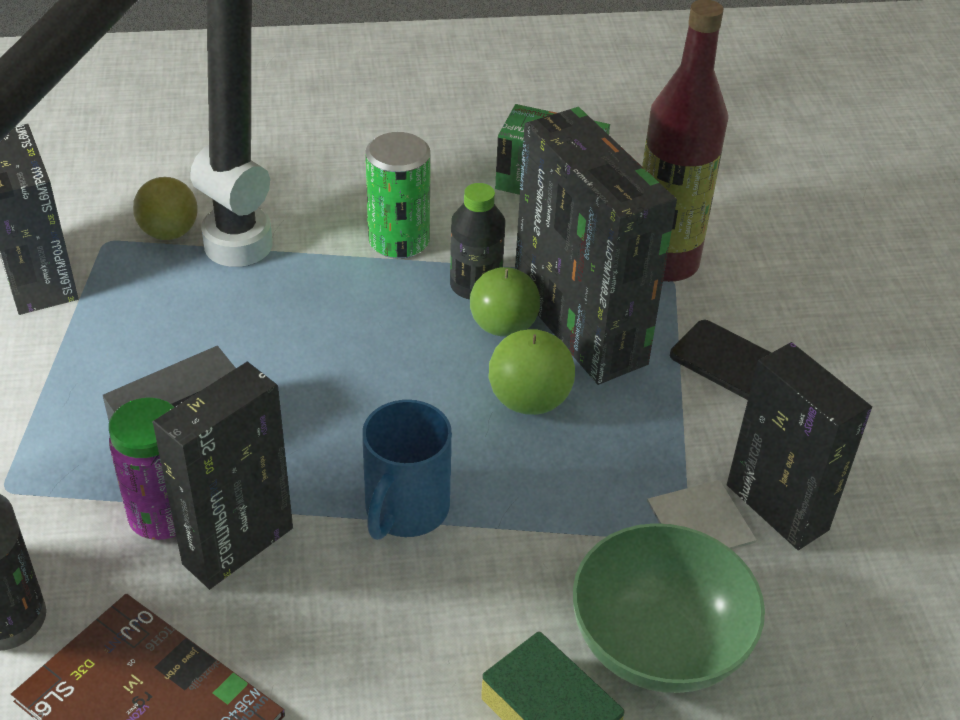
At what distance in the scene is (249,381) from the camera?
1.043m

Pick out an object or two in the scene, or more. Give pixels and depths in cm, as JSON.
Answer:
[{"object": "tile", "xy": [704, 513], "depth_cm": 119.1}, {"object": "bottle", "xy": [689, 139], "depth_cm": 128.8}]

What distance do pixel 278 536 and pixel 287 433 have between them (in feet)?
0.404

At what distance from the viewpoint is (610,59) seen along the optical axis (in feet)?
5.639

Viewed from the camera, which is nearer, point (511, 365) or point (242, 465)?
point (242, 465)

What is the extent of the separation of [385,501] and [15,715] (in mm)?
334

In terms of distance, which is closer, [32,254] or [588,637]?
[588,637]

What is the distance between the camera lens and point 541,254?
1.317 metres

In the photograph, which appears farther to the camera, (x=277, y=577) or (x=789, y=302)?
(x=789, y=302)

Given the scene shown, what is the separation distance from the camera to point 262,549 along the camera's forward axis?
3.769 ft

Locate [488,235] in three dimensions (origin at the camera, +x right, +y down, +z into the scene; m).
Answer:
(0.008, -0.123, 1.329)

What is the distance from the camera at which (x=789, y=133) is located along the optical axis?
5.300 feet

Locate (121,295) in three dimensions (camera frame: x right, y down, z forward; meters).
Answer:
(-0.366, -0.066, 1.374)

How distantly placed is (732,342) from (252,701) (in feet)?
1.955

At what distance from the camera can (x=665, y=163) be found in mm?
1316

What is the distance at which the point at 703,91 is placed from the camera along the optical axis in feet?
4.168

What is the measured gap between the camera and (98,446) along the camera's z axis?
122.9 cm

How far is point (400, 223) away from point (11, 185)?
0.381 m
